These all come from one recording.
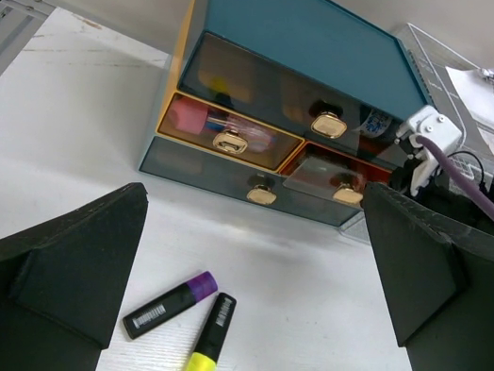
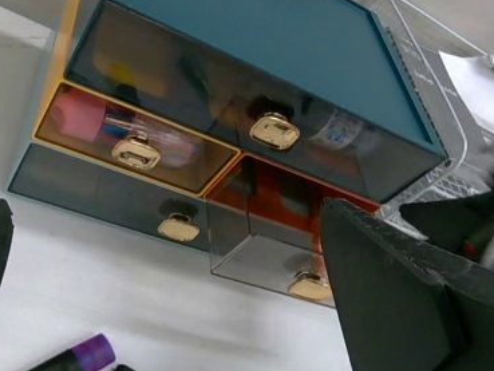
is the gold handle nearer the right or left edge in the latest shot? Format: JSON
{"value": "left"}
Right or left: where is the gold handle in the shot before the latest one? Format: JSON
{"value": "right"}
